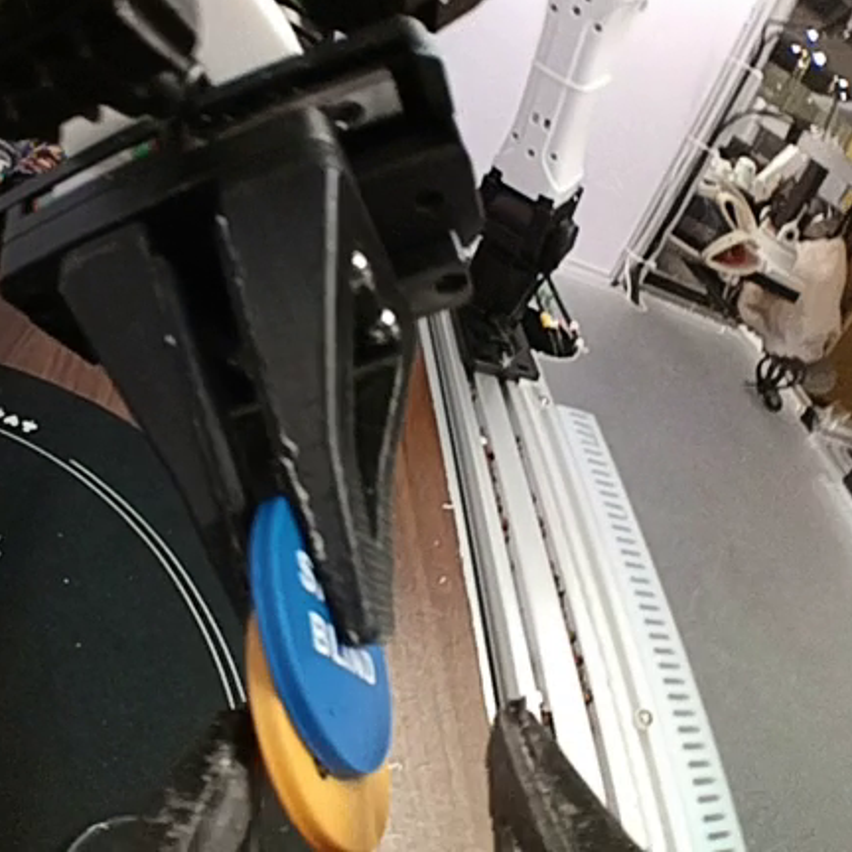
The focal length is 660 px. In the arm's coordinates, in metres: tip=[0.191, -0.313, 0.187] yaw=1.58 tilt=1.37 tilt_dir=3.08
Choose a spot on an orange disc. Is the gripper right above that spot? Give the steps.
Orange disc: pixel (338, 813)
Spot straight below the gripper: (377, 738)
Offset right in the picture ≈ -0.006 m
Offset up in the picture ≈ -0.013 m
Picture right, in the arm's axes = (cos(yaw), sin(yaw)) = (cos(1.58), sin(1.58)) = (-0.009, 1.000)
Picture up, in the arm's axes = (-sin(yaw), cos(yaw)) = (-1.000, -0.009)
Move = offset right × picture right + offset up × picture up = -0.006 × (-0.009, 1.000) + (-0.013) × (-1.000, -0.009) = (0.013, -0.006) m
New position = tip + move = (0.191, -0.313) + (0.013, -0.006) = (0.204, -0.319) m
Distance to move = √(0.013² + (-0.006)²) = 0.014 m
Lined up (within 0.02 m)? 0.014 < 0.02, so yes
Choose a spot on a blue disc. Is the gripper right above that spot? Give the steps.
Blue disc: pixel (334, 685)
Spot straight below the gripper: (377, 738)
Offset right in the picture ≈ -0.010 m
Offset up in the picture ≈ 0.004 m
Picture right, in the arm's axes = (cos(yaw), sin(yaw)) = (cos(1.58), sin(1.58)) = (-0.009, 1.000)
Picture up, in the arm's axes = (-sin(yaw), cos(yaw)) = (-1.000, -0.009)
Move = offset right × picture right + offset up × picture up = -0.010 × (-0.009, 1.000) + 0.004 × (-1.000, -0.009) = (-0.004, -0.010) m
New position = tip + move = (0.191, -0.313) + (-0.004, -0.010) = (0.187, -0.323) m
Distance to move = √((-0.004)² + (-0.010)²) = 0.011 m
Lined up (within 0.02 m)? 0.011 < 0.02, so yes
